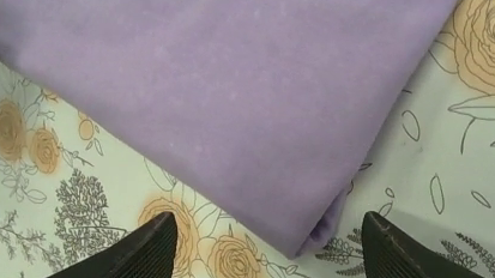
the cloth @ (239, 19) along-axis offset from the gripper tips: 8cm
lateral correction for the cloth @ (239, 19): left
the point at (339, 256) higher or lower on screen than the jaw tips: lower
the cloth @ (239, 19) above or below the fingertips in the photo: above
